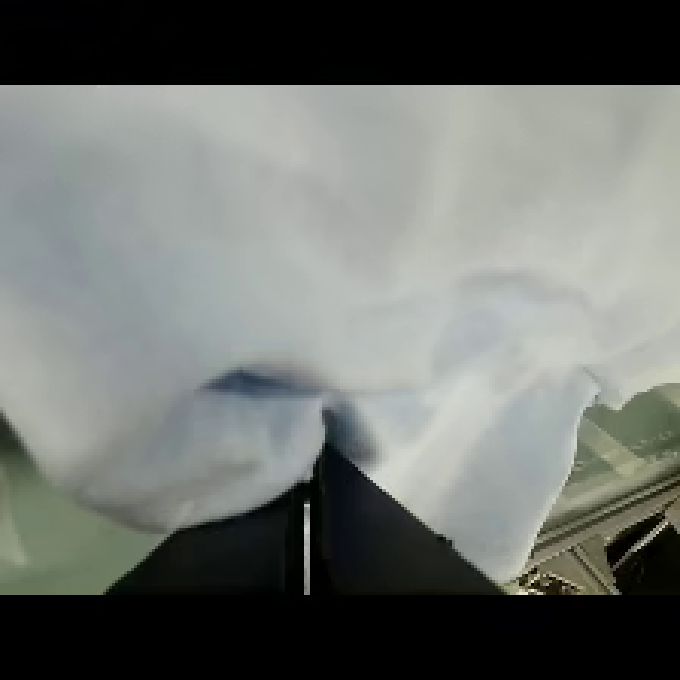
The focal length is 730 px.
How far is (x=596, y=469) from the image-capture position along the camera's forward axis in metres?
0.340

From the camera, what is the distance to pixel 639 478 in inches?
15.61
